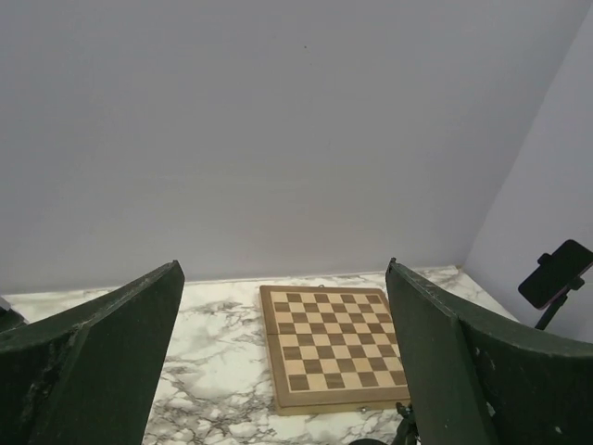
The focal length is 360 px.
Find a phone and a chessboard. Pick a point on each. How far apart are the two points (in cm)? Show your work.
Phone: pixel (571, 260), depth ≈ 69.4 cm
Chessboard: pixel (330, 336), depth ≈ 68.7 cm
Gap in the image plane ≈ 48.8 cm
Depth gap = 69.4 − 68.7 = 0.7 cm
Straight-line distance = √(gap in the image plane² + depth gap²) = √(48.8² + 0.7²) = 48.8 cm
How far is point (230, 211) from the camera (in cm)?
73.8
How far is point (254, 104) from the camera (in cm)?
64.3
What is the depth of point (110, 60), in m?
0.536
